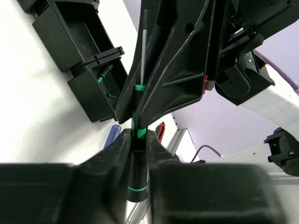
What is the forward (approach-axis) distance from the jaw tips to the tray near x=56, y=32? Give it in inches. Write numbers in words. -> Nine inches
Sideways adjustment for the tray near x=56, y=32? Give it in inches. Write numbers in words. -> Left by six inches
depth from camera for the thin green-handled screwdriver near x=139, y=179
Give it in inches. Write numbers in words. -> Five inches
Is the shaft near x=144, y=46 beyond where the jaws end up after a 0.9 inches advance along their pointing direction? -> Yep
